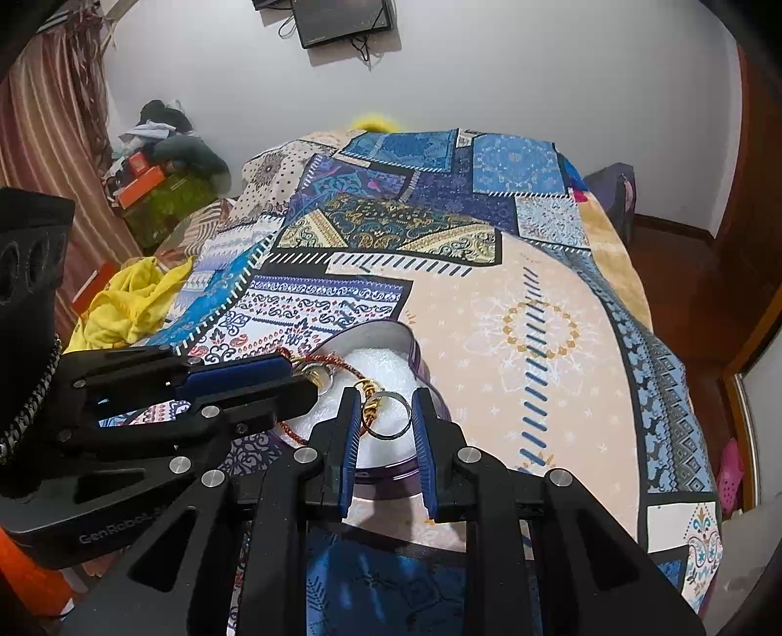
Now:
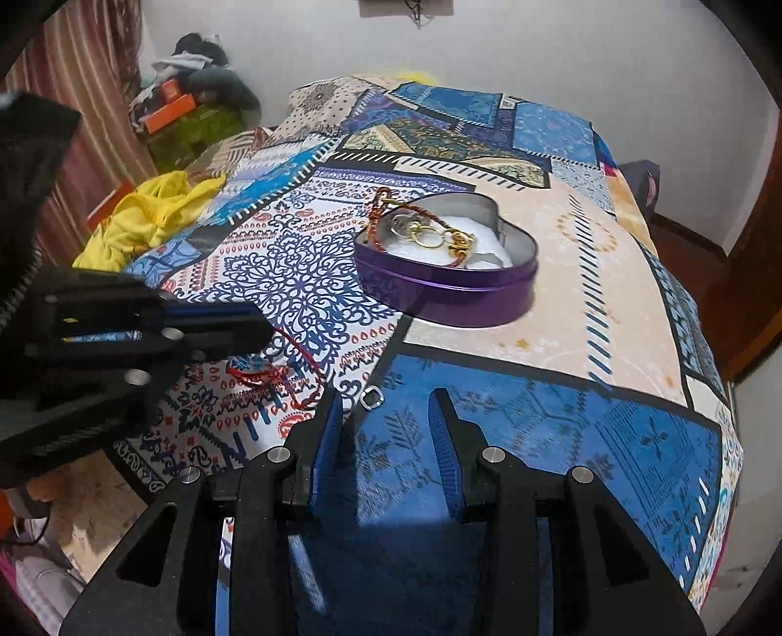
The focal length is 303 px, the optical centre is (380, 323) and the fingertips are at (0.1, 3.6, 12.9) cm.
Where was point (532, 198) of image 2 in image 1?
[476, 287]
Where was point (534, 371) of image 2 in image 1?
[437, 553]
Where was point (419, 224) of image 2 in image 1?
[331, 371]
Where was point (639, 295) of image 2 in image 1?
[599, 413]
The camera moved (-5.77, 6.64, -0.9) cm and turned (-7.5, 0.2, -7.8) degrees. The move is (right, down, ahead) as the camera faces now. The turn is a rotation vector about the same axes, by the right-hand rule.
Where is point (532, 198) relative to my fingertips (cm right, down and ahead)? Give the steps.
Match in image 1: (476, 287)
Lens distortion: too large to triangulate
Estimated depth ≈ 23.5 cm
Right of the camera ≈ 13.9 cm
Down from the camera ≈ -11.4 cm
From the fingertips = (right, down, depth) − fingertips = (13.9, -11.4, 23.5) − (0.1, 3.6, 12.9) = (13.8, -15.0, 10.6) cm
Would closing now pinch that exact spot? no
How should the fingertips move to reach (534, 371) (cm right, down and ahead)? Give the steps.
Match in image 1: (437, 553)
Lens distortion: too large to triangulate
Estimated depth ≈ 12.4 cm
Right of the camera ≈ 7.0 cm
Down from the camera ≈ 2.2 cm
From the fingertips = (right, down, depth) − fingertips = (7.0, 2.2, 12.4) − (0.1, 3.6, 12.9) = (6.9, -1.4, -0.5) cm
Would closing now pinch that exact spot? no
